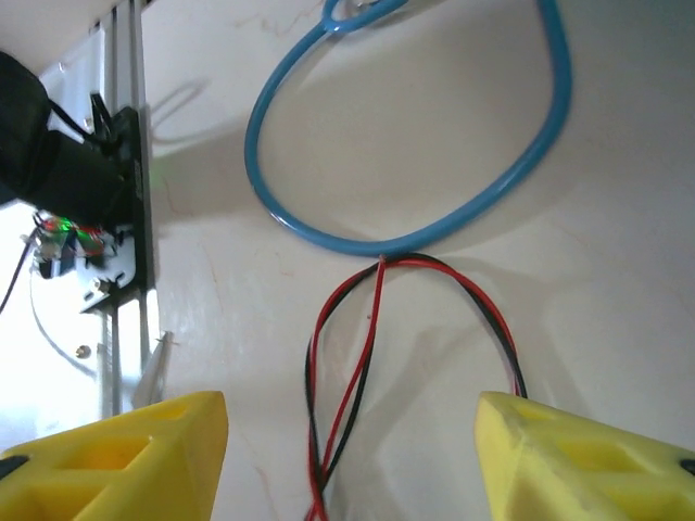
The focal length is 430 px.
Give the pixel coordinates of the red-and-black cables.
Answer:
(379, 287)

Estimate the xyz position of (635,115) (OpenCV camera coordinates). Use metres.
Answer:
(0.133, -0.066, 0.193)

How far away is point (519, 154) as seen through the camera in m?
0.21

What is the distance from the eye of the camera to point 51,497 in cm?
6.1

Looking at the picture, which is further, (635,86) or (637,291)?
(635,86)

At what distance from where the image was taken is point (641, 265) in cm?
17.2

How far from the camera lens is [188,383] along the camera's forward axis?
264 millimetres

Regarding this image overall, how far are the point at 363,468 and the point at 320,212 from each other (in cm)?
14.2

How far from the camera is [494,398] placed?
0.282ft

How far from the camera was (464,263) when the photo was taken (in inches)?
8.16

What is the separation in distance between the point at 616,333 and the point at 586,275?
0.03 meters

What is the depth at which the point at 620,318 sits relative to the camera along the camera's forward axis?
16.9cm

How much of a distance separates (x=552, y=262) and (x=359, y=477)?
0.430 feet

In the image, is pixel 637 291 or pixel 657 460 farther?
pixel 637 291

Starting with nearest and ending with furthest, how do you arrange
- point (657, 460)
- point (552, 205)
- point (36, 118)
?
point (657, 460), point (552, 205), point (36, 118)

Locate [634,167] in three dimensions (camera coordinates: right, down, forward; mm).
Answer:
(127, -41, 186)

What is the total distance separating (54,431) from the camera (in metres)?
0.31

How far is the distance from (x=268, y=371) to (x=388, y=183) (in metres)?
0.12
